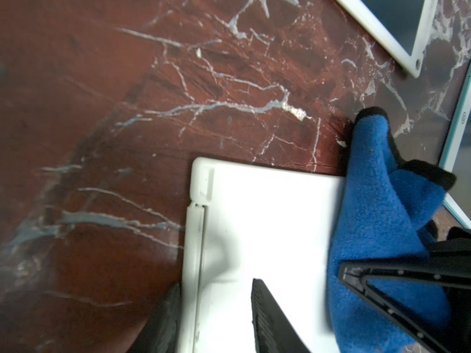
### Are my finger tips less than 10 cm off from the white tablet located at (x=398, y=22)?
No.

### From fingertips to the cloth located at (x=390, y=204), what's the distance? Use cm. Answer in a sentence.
Measured at the fingertips, my distance to the cloth located at (x=390, y=204) is 11.2 cm.

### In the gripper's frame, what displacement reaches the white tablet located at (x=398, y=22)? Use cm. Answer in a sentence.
The gripper should go 13.7 cm right, 11.7 cm up and 11.8 cm forward.

